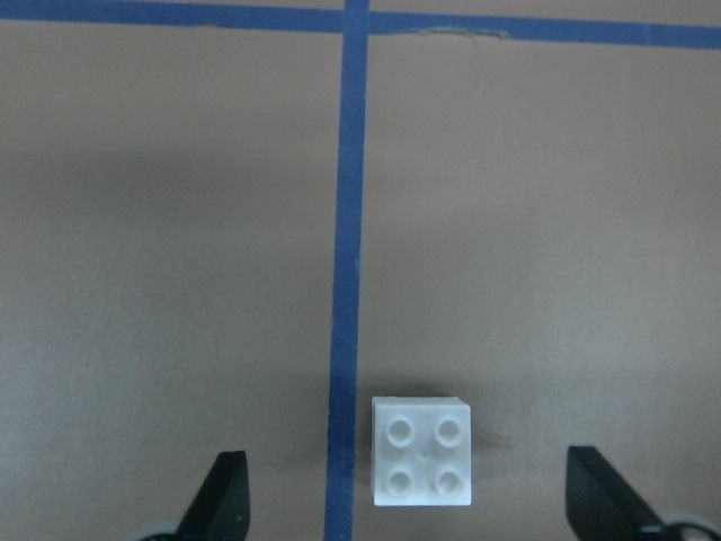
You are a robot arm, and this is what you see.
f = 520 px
how far away is pixel (379, 144) from the camera in this shot Answer: 20.0 cm
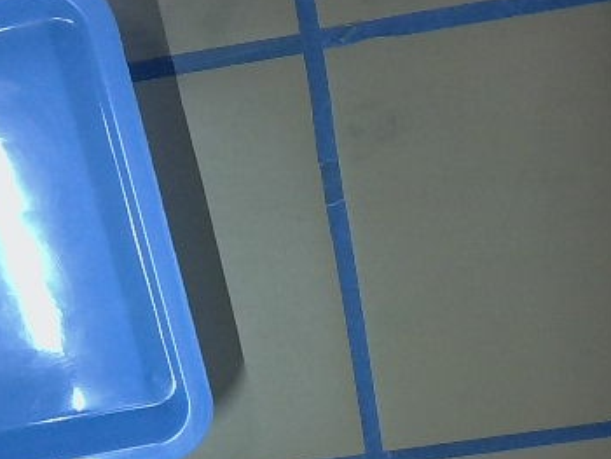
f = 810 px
how far away is pixel (248, 2) from the camera in this shot Answer: 40.9 cm
